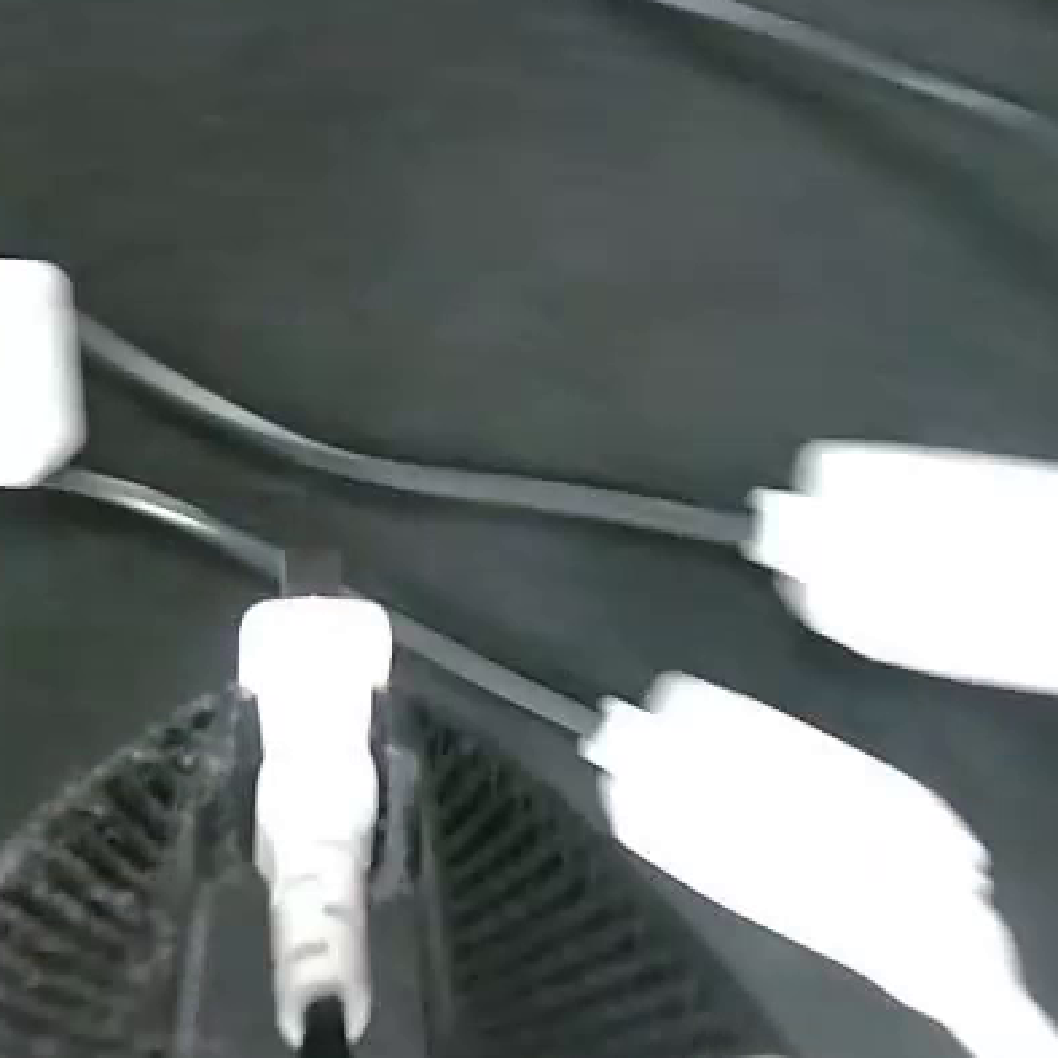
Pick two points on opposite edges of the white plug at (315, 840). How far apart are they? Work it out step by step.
Physical size ≈ 4.3 cm
Opposite edges: (315, 597), (315, 1000)
Size in pixels = 1000 - 597 = 403 px
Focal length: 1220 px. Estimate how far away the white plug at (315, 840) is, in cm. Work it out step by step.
Distance from the camera = focal length · physical size / size in pixels = 1220 · 4.3 / 403 = 13.0 cm
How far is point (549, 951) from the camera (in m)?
0.094
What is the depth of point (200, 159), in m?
0.181
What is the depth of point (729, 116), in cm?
17.7
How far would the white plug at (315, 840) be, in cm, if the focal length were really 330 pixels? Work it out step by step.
Distance from the camera = focal length · physical size / size in pixels = 330 · 4.3 / 403 = 3.5 cm
